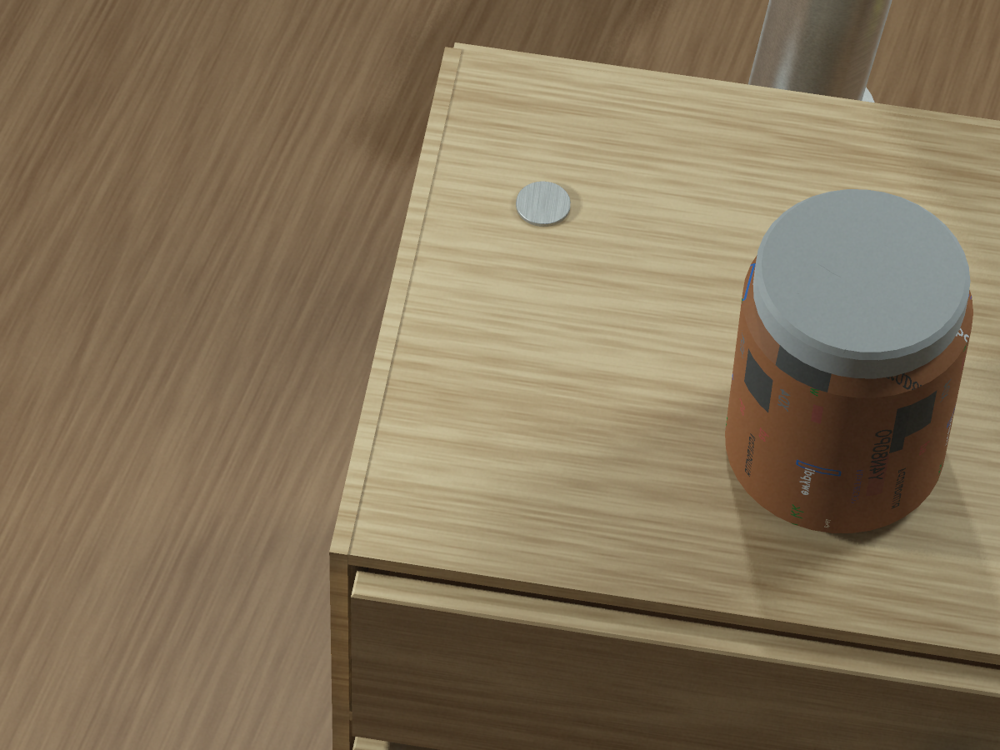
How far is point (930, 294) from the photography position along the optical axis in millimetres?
1394

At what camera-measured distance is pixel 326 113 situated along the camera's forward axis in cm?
202.4

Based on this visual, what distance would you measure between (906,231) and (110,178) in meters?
0.679

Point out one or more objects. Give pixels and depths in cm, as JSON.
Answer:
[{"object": "coin", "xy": [542, 203], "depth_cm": 155.4}]

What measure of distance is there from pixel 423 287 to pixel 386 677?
152mm

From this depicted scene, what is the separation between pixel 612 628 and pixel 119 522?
1.566 ft

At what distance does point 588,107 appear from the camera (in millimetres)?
1586

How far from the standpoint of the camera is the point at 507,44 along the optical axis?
2.055 metres

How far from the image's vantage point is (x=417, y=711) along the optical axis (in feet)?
4.977

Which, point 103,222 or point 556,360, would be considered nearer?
point 556,360

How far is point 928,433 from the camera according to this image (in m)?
1.429

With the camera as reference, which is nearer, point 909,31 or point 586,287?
point 586,287

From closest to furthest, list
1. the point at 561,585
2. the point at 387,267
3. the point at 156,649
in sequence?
1. the point at 561,585
2. the point at 156,649
3. the point at 387,267

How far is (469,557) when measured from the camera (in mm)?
1459

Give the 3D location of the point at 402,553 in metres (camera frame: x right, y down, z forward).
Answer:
(-0.036, 0.066, 1.459)

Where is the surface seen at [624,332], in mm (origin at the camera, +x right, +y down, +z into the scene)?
(48, -17, 1521)

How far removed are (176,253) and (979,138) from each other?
52.5 centimetres

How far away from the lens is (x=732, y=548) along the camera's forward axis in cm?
146.4
